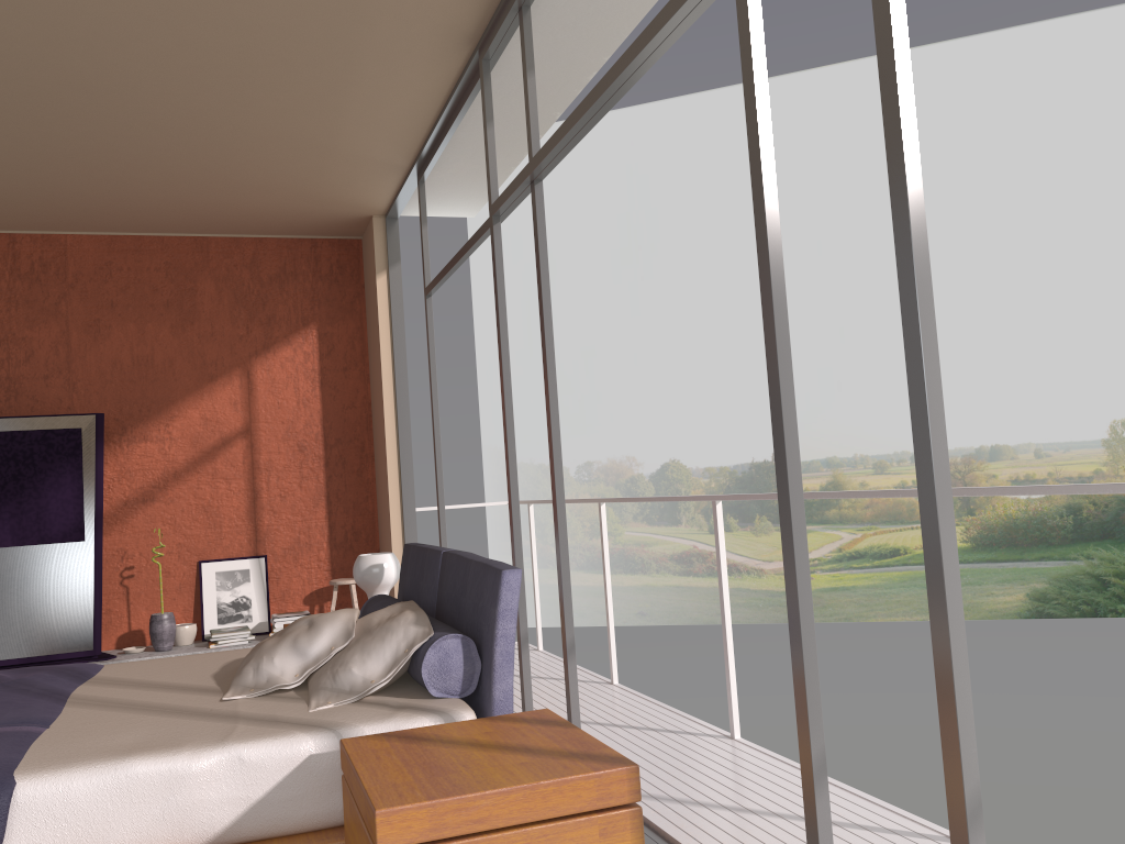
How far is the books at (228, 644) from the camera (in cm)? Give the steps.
Edges: (208, 647), (252, 642)
Actual span ~ 29.6 cm
Span in the image = sqrt((252 - 208)**2 + (647 - 642)**2) = 44 px
Focal length ~ 970 px
Distance from the camera = focal length * actual span / span in the image = 970 * 29.6 / 44 = 652.5 cm
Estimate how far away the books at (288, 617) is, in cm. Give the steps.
Edges: (271, 620), (310, 614)
Actual span ~ 27.3 cm
Span in the image = sqrt((310 - 271)**2 + (620 - 614)**2) = 39 px
Distance from the camera = focal length * actual span / span in the image = 970 * 27.3 / 39 = 679.0 cm
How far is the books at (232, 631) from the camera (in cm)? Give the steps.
Edges: (209, 633), (250, 629)
Actual span ~ 27.4 cm
Span in the image = sqrt((250 - 209)**2 + (633 - 629)**2) = 41 px
Distance from the camera = focal length * actual span / span in the image = 970 * 27.4 / 41 = 648.2 cm
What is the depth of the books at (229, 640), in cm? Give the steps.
Edges: (208, 646), (254, 636)
Actual span ~ 31.6 cm
Span in the image = sqrt((254 - 208)**2 + (646 - 636)**2) = 47 px
Distance from the camera = focal length * actual span / span in the image = 970 * 31.6 / 47 = 652.2 cm
